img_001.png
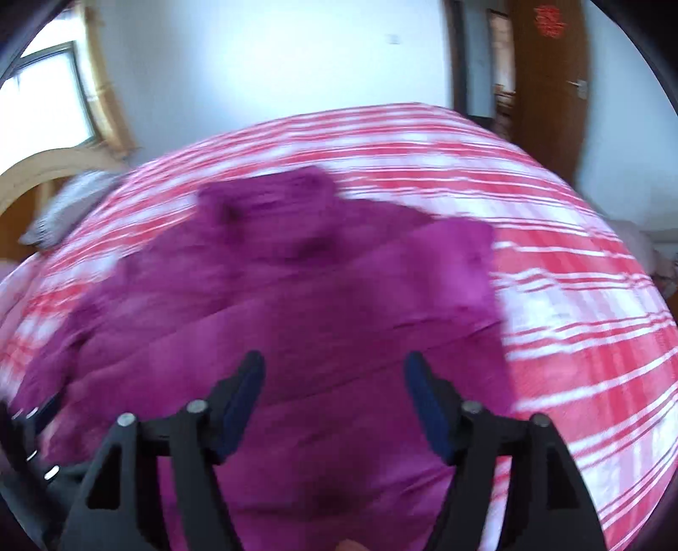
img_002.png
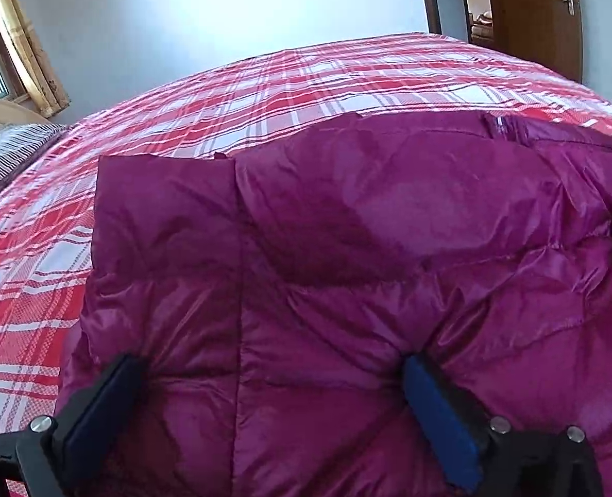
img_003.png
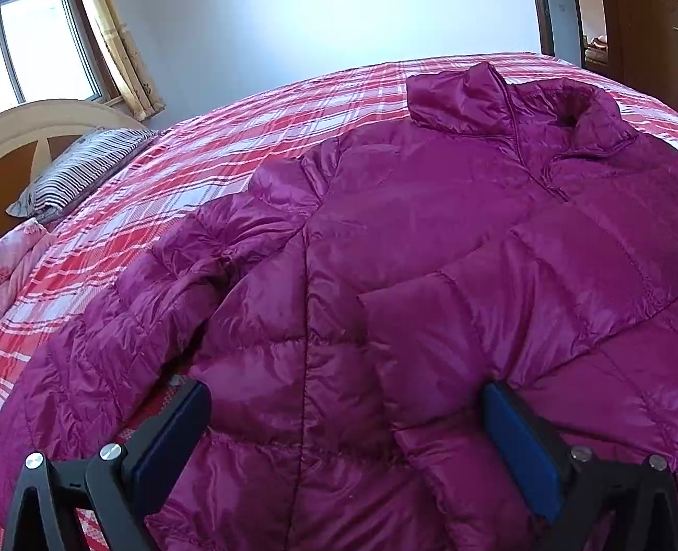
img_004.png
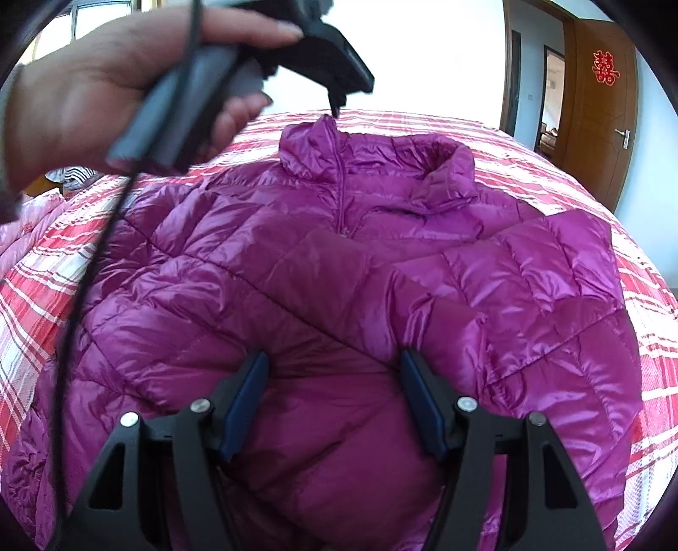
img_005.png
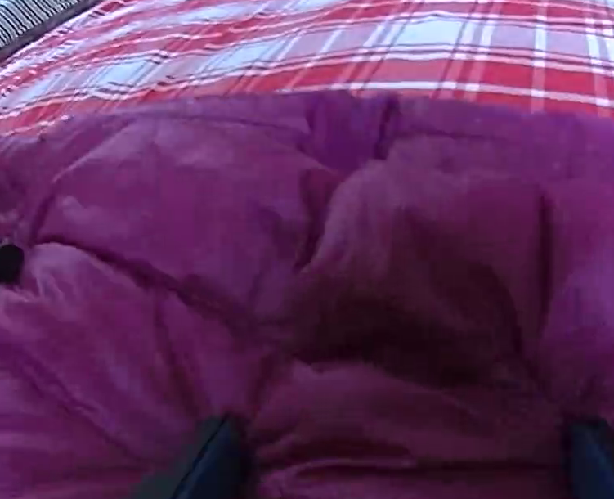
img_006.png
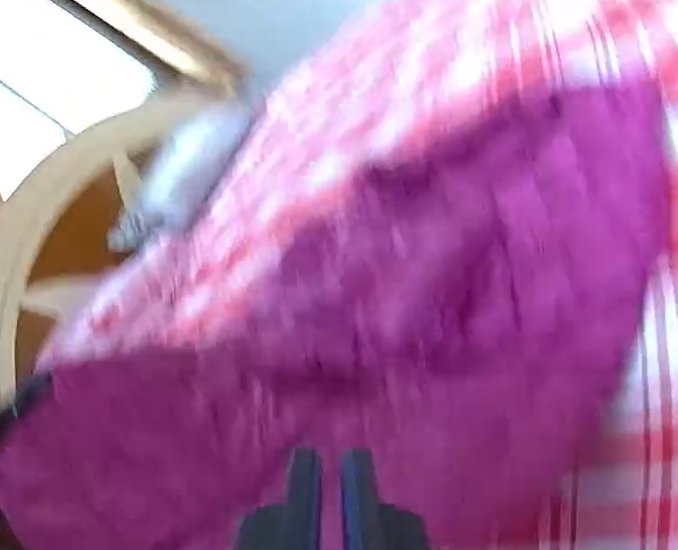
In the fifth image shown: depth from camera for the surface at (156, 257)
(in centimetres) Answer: Roughly 15.8 centimeters.
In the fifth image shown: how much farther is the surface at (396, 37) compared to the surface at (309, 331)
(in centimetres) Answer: Roughly 23.5 centimeters.
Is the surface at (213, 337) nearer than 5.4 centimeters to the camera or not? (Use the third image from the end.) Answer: No.
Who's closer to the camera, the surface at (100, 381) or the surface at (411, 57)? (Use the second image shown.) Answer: The surface at (100, 381).
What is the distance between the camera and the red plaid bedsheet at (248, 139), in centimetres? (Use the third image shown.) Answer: Roughly 49.4 centimeters.
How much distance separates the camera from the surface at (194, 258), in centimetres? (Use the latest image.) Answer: Roughly 126.6 centimeters.
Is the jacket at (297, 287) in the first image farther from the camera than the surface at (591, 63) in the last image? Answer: No.
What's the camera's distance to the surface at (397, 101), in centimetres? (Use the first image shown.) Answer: Roughly 157.6 centimeters.
